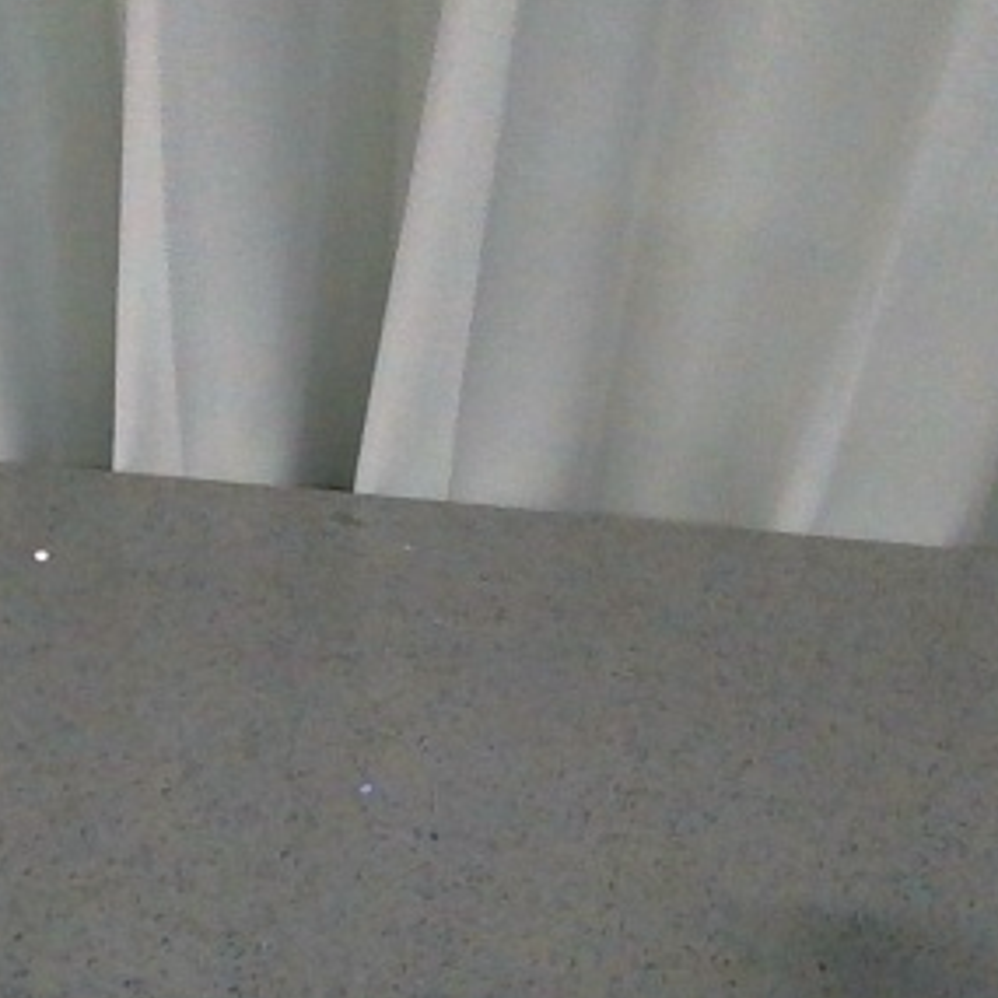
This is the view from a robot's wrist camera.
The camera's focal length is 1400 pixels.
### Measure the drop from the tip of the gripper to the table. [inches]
about 10.5 in

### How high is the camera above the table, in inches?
about 13.3 in

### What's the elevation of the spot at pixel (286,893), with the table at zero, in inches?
about 0.0 in

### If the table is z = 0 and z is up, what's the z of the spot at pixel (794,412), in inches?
about 2.3 in

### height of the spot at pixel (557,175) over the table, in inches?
about 6.6 in

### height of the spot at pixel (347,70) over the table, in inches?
about 7.7 in

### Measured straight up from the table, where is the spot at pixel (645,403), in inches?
about 2.1 in

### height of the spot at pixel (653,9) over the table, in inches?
about 9.2 in

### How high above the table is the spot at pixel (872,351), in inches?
about 3.8 in

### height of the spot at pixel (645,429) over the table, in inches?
about 1.6 in

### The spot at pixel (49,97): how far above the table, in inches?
about 6.9 in

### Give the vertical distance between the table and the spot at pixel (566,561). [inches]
about 0.0 in

